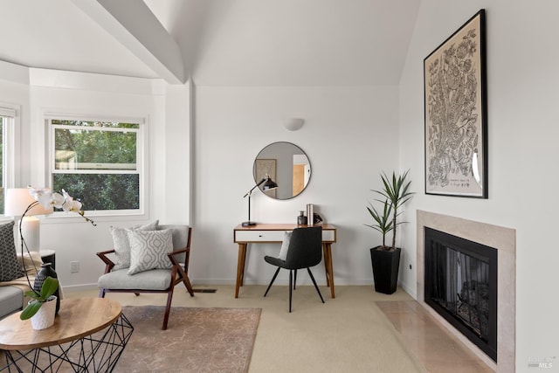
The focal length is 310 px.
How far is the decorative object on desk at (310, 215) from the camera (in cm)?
364.3
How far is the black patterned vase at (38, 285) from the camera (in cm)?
177.1
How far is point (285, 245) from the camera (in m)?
3.139
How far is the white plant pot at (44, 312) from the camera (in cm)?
163.1
